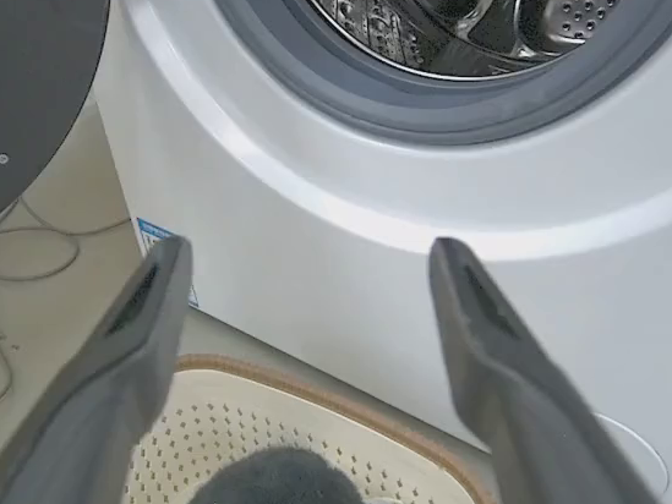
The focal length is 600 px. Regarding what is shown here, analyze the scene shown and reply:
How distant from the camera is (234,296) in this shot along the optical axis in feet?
2.078

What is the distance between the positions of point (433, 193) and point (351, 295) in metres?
0.132

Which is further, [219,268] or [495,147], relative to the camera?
[219,268]

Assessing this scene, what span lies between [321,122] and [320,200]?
6.6 centimetres

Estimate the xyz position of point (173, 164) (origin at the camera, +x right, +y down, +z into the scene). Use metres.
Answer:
(-0.153, -0.083, 0.556)

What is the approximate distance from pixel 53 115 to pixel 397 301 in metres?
0.312

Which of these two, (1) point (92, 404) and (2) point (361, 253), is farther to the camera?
(2) point (361, 253)

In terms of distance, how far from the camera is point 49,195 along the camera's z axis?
961 mm

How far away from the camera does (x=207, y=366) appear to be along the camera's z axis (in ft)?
1.567

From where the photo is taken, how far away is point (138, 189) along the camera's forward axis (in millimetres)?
612

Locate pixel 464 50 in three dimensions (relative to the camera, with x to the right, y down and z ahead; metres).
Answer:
(0.159, -0.250, 0.742)

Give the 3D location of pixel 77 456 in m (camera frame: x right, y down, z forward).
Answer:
(-0.030, 0.024, 0.070)

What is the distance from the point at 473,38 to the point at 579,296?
0.452 meters

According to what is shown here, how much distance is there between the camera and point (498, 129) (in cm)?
38.1

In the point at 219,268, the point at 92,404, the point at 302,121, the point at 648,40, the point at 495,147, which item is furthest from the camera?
the point at 219,268

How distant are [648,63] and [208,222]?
394 millimetres

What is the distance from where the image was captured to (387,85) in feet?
1.424

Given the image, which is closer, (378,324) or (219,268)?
(378,324)

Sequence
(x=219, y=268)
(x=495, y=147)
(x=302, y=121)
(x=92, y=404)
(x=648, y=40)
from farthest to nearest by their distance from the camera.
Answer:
(x=219, y=268) → (x=302, y=121) → (x=495, y=147) → (x=648, y=40) → (x=92, y=404)

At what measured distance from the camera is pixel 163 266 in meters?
0.101

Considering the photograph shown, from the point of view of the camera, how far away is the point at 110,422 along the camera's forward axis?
0.076 m

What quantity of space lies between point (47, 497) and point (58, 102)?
0.452 meters

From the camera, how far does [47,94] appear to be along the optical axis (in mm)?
443
